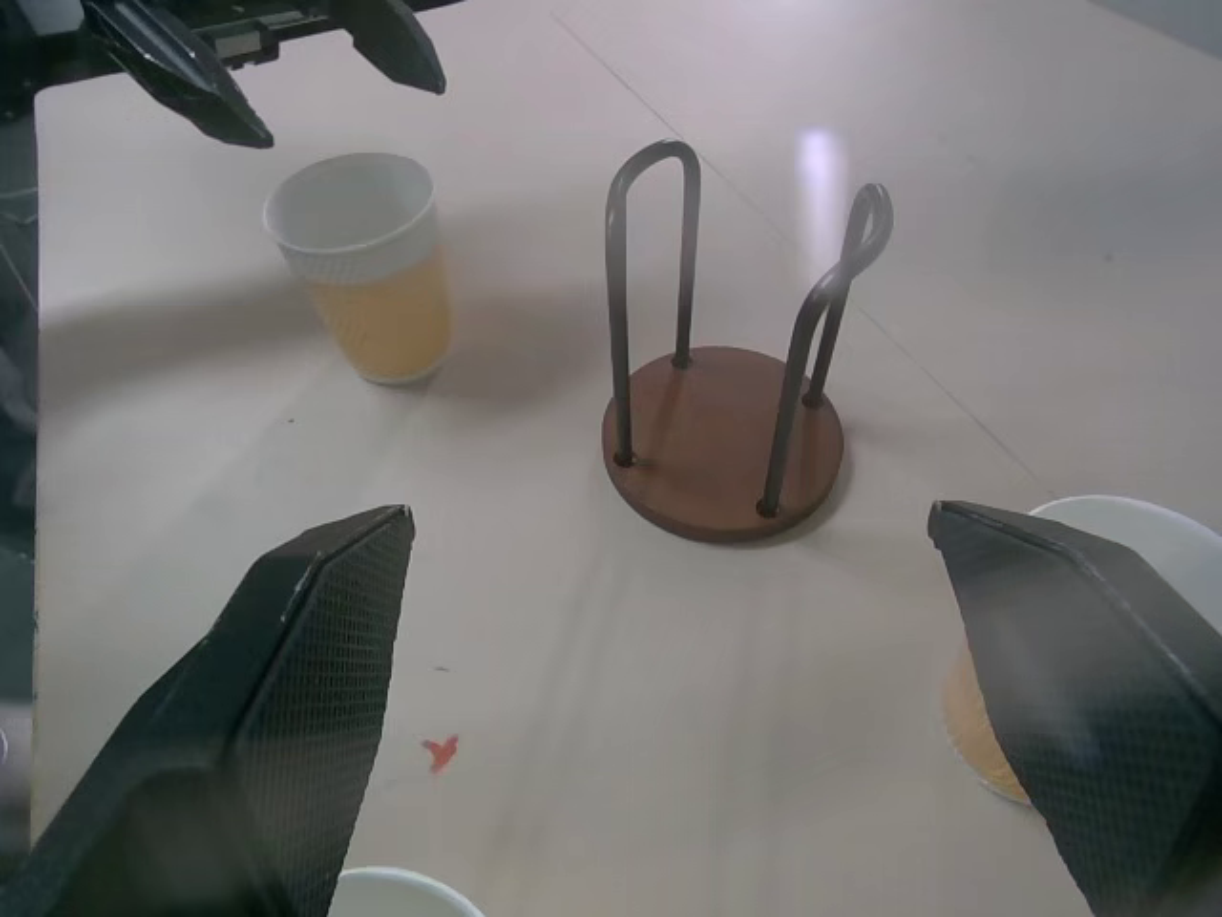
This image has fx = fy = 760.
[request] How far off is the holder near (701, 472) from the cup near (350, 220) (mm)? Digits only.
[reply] 213
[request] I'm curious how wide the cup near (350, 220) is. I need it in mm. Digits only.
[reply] 62
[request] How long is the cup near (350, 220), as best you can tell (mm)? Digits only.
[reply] 109
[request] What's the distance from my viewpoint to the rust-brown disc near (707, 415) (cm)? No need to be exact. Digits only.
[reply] 34
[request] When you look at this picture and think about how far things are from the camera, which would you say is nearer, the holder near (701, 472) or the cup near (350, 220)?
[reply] holder
